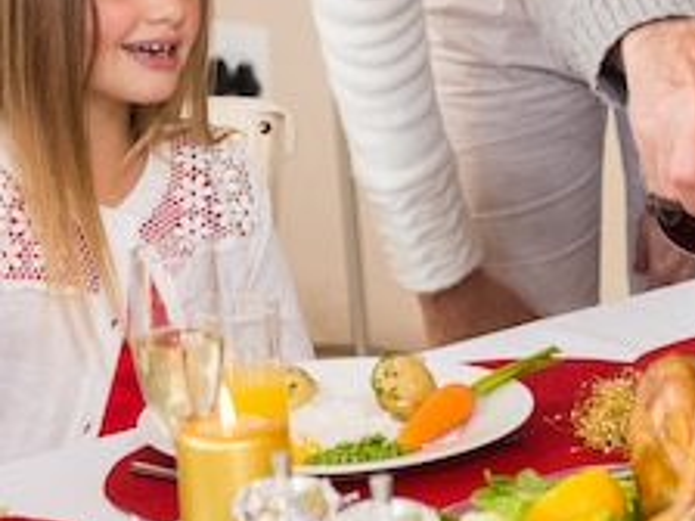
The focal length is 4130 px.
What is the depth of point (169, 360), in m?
1.858
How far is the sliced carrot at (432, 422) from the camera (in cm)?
203.1
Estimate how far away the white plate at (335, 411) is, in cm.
205.0
